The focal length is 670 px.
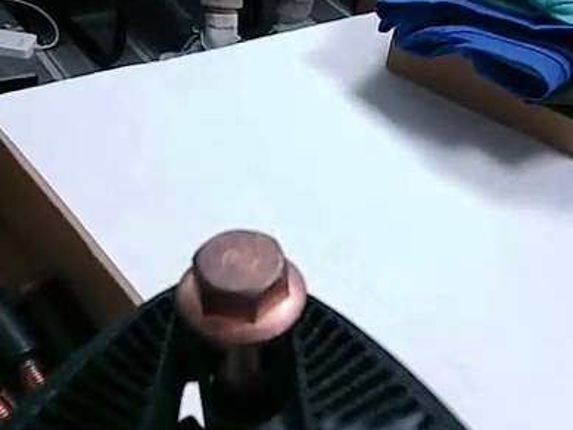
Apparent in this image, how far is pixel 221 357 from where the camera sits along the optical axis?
0.360ft

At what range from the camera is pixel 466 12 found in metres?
0.385

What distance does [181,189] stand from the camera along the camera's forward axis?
0.340m

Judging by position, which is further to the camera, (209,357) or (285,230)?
(285,230)

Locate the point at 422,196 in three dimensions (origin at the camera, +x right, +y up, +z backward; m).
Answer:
(0.074, 0.010, -0.367)

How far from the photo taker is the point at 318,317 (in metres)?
0.116

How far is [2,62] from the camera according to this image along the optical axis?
1.328 meters

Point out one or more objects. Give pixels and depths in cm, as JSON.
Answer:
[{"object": "box", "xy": [22, 201], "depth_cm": 27.8}, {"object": "copper hex-head bolt", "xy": [239, 280], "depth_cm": 10.7}]

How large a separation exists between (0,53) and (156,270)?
48.00 inches

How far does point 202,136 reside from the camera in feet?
1.221

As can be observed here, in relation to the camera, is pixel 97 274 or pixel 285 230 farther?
pixel 285 230

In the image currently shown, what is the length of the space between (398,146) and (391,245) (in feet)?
0.264

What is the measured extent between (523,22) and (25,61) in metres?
1.200

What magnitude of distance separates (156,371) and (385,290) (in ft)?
0.733

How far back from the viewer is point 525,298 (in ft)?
1.077

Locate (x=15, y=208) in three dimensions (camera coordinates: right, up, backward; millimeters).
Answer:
(-118, 3, -288)

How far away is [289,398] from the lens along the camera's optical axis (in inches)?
4.56

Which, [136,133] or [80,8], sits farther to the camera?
[80,8]
